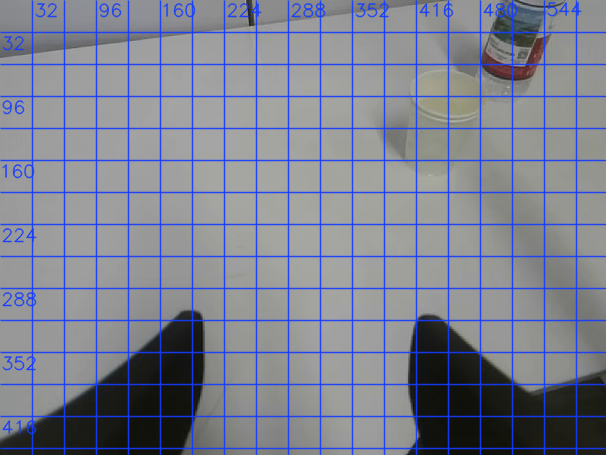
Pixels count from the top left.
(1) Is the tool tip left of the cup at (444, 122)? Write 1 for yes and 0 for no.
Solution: 1
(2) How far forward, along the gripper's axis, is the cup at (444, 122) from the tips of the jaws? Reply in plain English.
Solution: Something like 32.3 cm.
